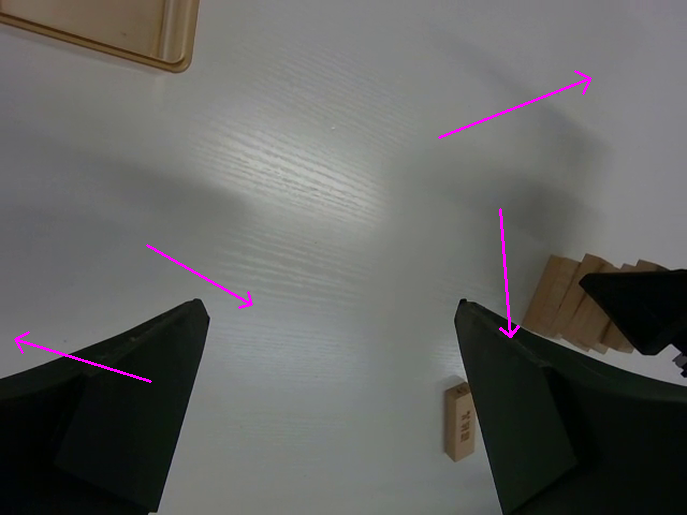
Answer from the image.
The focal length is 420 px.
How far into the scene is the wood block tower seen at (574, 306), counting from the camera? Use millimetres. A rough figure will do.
365
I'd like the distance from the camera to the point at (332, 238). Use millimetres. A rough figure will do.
280
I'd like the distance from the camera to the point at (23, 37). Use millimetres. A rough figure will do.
182
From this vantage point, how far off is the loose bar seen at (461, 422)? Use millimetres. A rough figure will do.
382
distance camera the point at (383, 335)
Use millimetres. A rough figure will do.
324
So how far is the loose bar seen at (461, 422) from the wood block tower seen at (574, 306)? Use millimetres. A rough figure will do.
144
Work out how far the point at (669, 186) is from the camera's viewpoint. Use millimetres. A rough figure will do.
452
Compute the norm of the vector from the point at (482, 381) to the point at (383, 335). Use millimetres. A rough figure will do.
207
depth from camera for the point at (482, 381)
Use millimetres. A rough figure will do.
119
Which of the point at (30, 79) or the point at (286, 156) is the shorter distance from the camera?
point at (30, 79)
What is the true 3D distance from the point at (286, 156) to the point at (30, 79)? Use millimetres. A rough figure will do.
125
